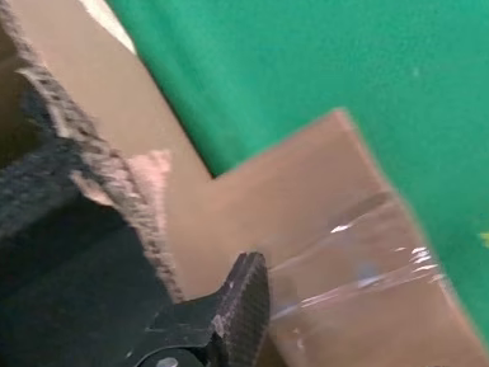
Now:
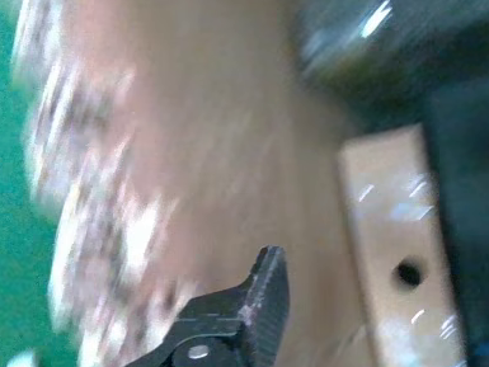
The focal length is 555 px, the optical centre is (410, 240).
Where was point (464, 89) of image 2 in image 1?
[8, 292]
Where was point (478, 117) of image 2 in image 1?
[30, 310]
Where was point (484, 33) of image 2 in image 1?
out of view
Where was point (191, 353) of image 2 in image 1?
on the gripper
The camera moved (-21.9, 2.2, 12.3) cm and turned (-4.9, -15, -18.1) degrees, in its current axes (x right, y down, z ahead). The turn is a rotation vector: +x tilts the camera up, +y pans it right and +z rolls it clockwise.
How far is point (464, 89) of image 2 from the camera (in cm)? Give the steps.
Match in image 1: (8, 292)
Lens distortion: small
Corrected for the turn = (8, 292) rotated by (4.9, 15, 18.1) degrees = (205, 151)
Disparity in x = 205 − 464 = -259 px
Pixels from centre = 205 − 410 = -205 px
Depth = (focal length × move right − pixels from centre × move ahead) ÷ disparity = (555 × (-21.9) − (-205) × 12.3) ÷ (-259) = (-12154.5 − (-2521.5)) ÷ (-259) = -9633 ÷ (-259) = 37.2 cm
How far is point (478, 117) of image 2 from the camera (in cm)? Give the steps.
Match in image 1: (30, 310)
Lens distortion: small
Corrected for the turn = (30, 310) rotated by (4.9, 15, 18.1) degrees = (217, 172)
Disparity in x = 217 − 478 = -261 px
Pixels from centre = 217 − 410 = -193 px
Depth = (focal length × move right − pixels from centre × move ahead) ÷ disparity = (555 × (-21.9) − (-193) × 12.3) ÷ (-261) = (-12154.5 − (-2373.9)) ÷ (-261) = -9780.6 ÷ (-261) = 37.5 cm
